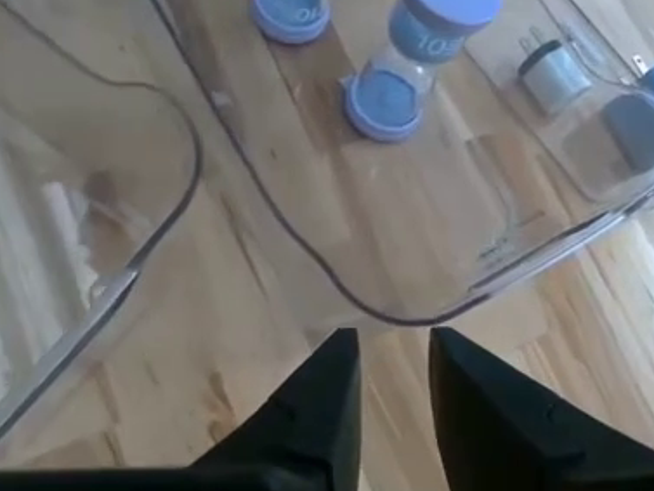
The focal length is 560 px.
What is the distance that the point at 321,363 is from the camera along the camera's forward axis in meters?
0.087

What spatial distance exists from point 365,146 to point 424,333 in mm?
108

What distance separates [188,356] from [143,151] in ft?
0.344

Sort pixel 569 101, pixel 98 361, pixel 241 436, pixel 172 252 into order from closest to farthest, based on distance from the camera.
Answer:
pixel 241 436
pixel 98 361
pixel 172 252
pixel 569 101

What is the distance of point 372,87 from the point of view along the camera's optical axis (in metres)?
0.302

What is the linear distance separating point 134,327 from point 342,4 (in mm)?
226

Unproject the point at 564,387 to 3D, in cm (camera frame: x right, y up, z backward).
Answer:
(12.8, -7.6, -29.3)

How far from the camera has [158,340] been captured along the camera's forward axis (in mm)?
256

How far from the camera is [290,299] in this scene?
27.6cm

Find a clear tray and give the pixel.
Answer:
(547, 252)

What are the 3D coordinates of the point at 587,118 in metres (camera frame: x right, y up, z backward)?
(0.171, 0.083, -0.360)

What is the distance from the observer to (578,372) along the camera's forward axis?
0.298 meters

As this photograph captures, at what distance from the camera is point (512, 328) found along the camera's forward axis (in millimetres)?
298

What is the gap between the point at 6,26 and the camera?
28.8 centimetres

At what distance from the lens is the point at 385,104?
0.308 m

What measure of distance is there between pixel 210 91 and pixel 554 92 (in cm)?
20.5

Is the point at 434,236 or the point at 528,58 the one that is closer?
the point at 434,236

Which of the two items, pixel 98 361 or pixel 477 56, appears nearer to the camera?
pixel 98 361
